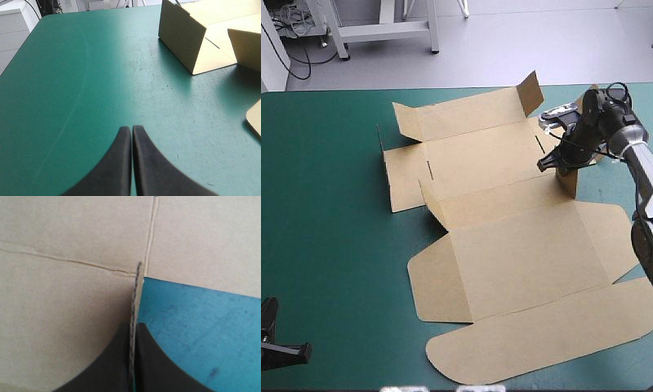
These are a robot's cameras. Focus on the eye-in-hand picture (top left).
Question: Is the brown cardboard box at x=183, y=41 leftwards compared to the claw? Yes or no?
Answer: No.

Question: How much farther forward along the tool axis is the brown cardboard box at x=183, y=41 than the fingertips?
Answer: 323 millimetres forward.

